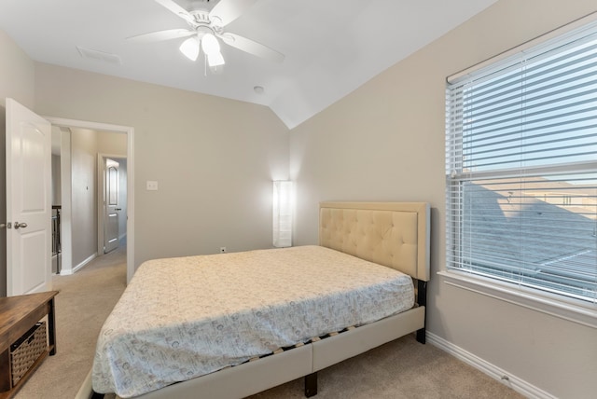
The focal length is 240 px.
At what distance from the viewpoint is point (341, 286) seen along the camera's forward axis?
165 cm

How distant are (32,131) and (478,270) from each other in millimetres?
4285

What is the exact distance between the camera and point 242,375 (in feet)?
4.13

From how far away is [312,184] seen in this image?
12.0 ft

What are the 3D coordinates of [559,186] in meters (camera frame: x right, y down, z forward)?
(1.48, -0.07, 1.38)

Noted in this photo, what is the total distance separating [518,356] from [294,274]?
1.48 m

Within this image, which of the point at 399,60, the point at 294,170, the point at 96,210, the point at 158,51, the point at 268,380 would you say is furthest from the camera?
the point at 96,210

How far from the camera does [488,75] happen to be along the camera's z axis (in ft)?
5.60

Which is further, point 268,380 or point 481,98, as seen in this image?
point 481,98

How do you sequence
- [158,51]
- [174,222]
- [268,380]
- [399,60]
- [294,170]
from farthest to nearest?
1. [294,170]
2. [174,222]
3. [158,51]
4. [399,60]
5. [268,380]

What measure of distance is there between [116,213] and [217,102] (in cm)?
442

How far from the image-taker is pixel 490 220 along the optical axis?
1.71m

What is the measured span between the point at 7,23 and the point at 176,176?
202 cm

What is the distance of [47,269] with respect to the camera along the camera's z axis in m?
2.80

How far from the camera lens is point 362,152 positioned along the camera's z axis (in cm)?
272

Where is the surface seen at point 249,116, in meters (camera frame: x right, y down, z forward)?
(-0.79, -1.35, 3.94)

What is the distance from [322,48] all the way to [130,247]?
133 inches

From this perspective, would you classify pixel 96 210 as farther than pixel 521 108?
Yes

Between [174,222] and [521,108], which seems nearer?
[521,108]

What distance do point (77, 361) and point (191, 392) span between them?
4.20 ft

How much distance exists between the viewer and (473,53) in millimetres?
1740

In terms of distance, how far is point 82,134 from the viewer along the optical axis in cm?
420

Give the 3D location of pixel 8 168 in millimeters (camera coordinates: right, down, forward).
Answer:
(-2624, -283, 2211)
